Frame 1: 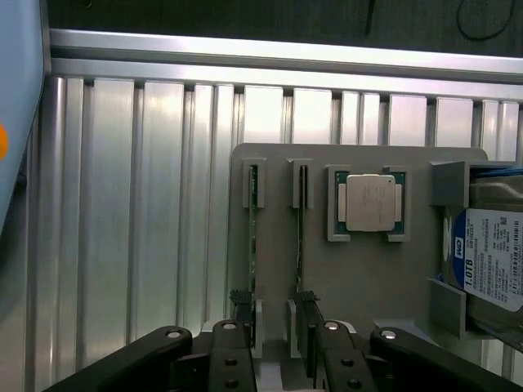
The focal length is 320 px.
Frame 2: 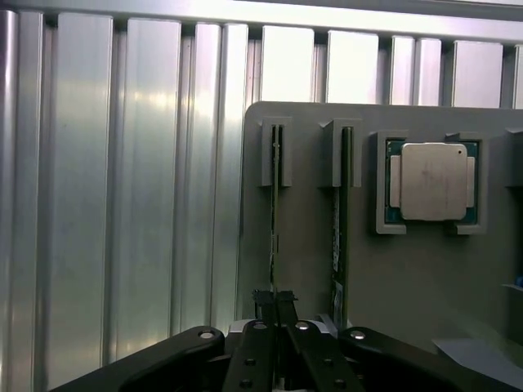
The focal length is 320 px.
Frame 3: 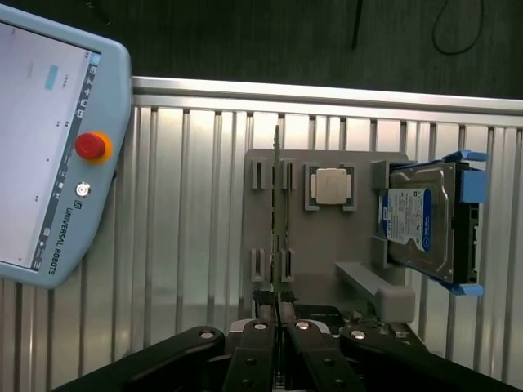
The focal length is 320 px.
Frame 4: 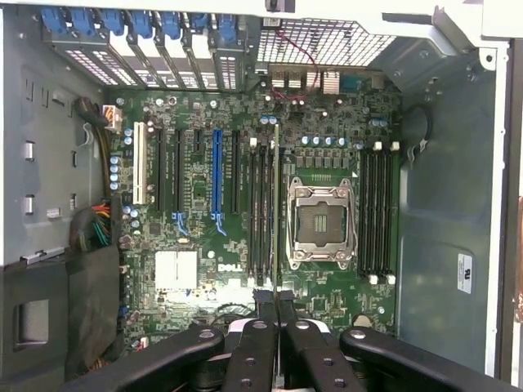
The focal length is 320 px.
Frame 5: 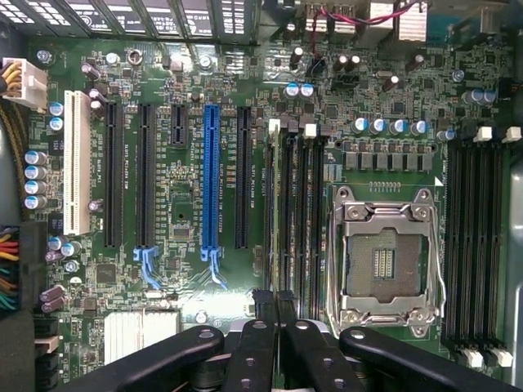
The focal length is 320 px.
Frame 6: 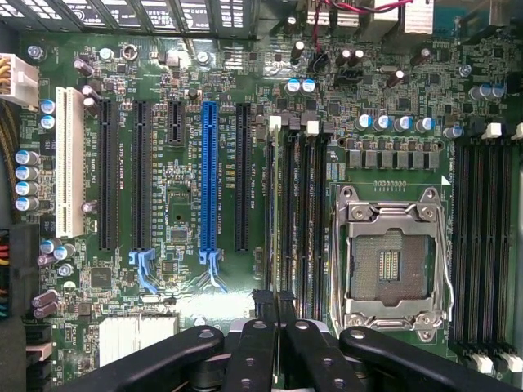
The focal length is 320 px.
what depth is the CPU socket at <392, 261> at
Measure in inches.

8.2

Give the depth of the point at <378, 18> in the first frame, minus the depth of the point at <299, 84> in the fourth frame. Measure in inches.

31.1

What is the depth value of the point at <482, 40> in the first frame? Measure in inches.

45.6

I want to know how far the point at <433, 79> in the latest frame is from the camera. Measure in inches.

8.3

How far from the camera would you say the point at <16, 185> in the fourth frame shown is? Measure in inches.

8.4

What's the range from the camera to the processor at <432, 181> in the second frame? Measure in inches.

7.0

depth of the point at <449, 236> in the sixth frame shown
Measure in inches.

8.4

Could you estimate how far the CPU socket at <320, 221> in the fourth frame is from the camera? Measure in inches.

14.1

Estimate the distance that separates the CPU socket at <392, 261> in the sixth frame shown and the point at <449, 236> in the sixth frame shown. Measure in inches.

1.7

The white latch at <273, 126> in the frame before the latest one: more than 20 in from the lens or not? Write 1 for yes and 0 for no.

0

